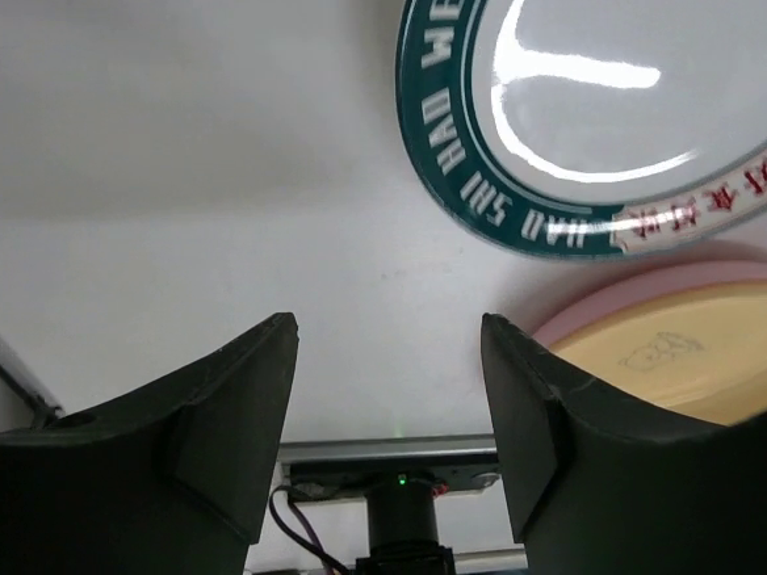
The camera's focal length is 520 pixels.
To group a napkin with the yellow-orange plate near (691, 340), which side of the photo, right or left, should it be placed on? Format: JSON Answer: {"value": "right"}
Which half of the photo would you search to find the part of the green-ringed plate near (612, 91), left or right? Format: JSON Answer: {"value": "right"}
